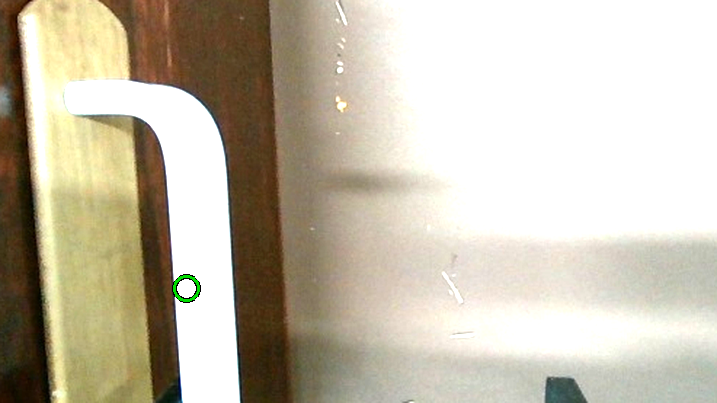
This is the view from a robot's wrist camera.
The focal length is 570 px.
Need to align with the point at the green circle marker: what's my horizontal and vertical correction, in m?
Left 0.040 metres, up 0.041 metres

